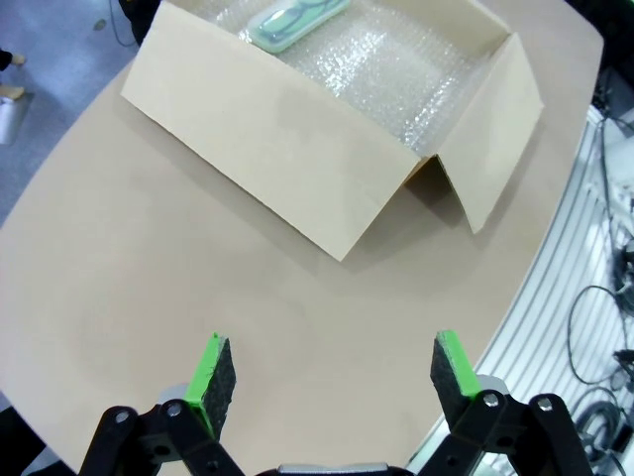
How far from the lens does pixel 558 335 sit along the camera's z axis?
54.5 cm

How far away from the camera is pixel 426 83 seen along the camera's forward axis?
16.88 inches

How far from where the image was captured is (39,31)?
4.674 feet

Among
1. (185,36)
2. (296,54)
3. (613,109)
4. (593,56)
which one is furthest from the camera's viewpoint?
(613,109)

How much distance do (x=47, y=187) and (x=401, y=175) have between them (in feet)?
1.412

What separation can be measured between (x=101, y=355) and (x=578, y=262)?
79.9 cm

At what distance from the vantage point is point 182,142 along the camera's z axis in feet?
1.300

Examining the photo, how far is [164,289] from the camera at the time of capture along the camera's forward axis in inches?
14.49

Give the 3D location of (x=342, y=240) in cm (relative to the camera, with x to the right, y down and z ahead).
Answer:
(2.5, -0.3, 35.3)

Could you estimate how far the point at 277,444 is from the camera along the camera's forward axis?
35.2cm

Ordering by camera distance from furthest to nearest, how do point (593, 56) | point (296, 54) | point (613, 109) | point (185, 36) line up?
point (613, 109), point (593, 56), point (296, 54), point (185, 36)

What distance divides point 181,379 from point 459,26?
1.863 feet

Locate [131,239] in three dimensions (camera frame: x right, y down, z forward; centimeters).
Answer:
(-21.1, -0.5, 37.2)

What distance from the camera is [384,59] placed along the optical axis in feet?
1.412

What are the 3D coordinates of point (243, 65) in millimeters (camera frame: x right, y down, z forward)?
(-73, -177, 325)

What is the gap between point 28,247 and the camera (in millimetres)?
355

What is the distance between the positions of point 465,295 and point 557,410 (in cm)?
33.4

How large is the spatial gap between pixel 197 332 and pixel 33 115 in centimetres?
181.6

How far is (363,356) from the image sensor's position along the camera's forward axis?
377mm

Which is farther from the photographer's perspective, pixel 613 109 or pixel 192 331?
pixel 613 109

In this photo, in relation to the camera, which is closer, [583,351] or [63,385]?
[63,385]

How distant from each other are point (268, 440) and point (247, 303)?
0.509ft

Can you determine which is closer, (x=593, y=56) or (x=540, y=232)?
(x=540, y=232)
